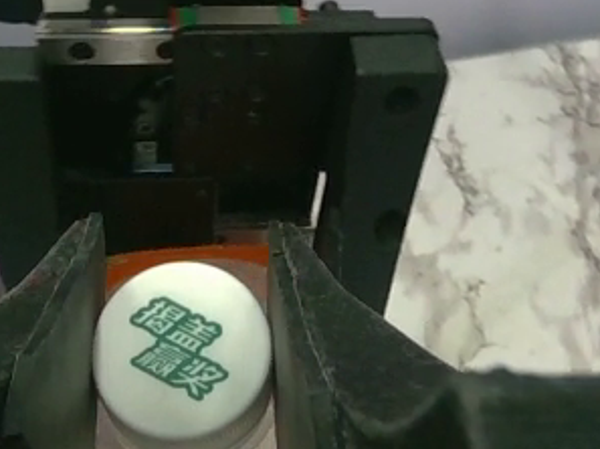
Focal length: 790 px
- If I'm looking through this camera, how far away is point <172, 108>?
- 18.7 cm
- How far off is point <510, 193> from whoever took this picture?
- 67.5 cm
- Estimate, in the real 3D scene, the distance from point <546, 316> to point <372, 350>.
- 54.9 cm
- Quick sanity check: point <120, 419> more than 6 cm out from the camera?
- yes
